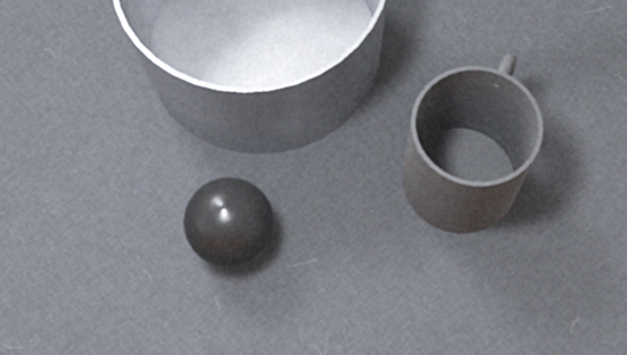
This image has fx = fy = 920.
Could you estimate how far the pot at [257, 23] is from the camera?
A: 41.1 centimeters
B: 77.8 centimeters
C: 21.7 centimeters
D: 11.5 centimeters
B
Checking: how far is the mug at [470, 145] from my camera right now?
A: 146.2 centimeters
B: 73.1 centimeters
B
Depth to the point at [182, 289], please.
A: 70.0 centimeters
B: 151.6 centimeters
A
